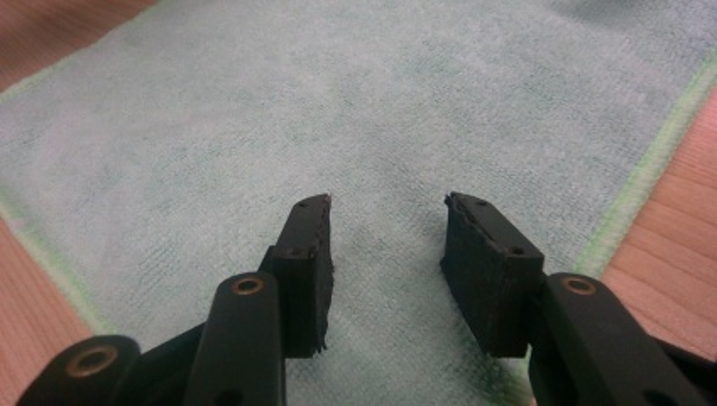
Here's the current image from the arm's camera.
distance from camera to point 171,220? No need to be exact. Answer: 135 millimetres
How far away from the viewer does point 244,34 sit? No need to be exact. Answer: 190 millimetres
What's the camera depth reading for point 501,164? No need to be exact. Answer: 127 millimetres
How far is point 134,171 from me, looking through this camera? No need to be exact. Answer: 151 millimetres
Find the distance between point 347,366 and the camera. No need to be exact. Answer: 101 millimetres
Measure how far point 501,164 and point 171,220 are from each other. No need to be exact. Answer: 120 millimetres
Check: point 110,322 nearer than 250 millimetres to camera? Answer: yes
